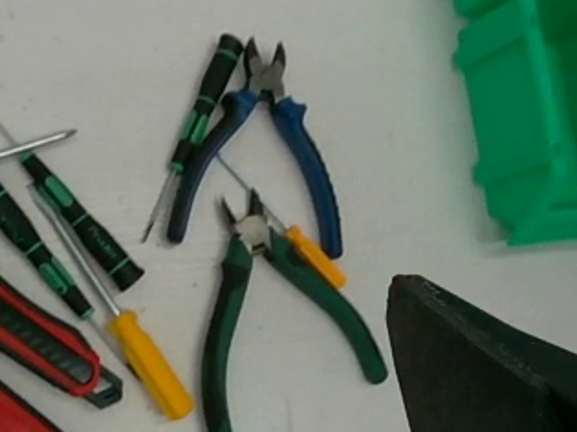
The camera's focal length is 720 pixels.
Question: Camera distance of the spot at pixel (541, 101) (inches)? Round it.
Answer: 19in

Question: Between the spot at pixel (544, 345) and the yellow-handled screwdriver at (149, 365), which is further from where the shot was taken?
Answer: The yellow-handled screwdriver at (149, 365)

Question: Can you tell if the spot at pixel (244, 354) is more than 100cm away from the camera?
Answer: No

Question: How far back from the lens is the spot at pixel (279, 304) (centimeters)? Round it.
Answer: 45cm

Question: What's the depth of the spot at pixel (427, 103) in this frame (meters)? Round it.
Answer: 0.54m

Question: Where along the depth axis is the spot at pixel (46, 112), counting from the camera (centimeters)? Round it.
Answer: 41cm

